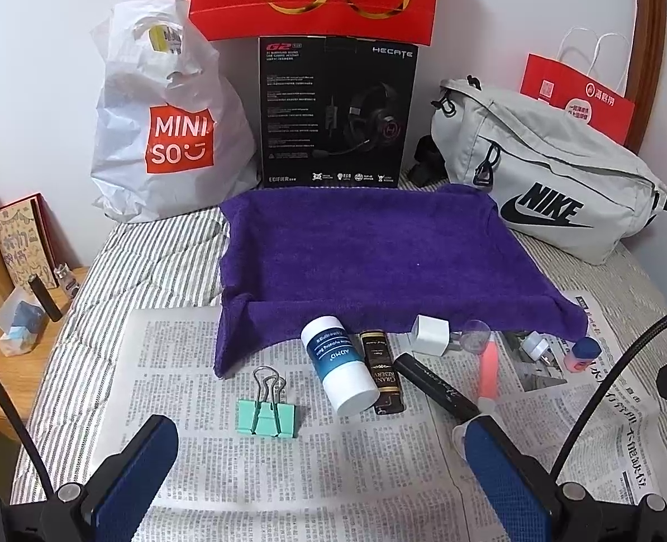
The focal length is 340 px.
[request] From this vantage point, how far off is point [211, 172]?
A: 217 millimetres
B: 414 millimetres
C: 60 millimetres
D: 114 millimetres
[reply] B
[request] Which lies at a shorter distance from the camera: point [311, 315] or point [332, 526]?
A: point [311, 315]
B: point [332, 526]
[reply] B
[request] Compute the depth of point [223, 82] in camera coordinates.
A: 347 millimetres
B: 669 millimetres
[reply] A
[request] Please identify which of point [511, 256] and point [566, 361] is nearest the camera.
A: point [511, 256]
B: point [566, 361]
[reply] B
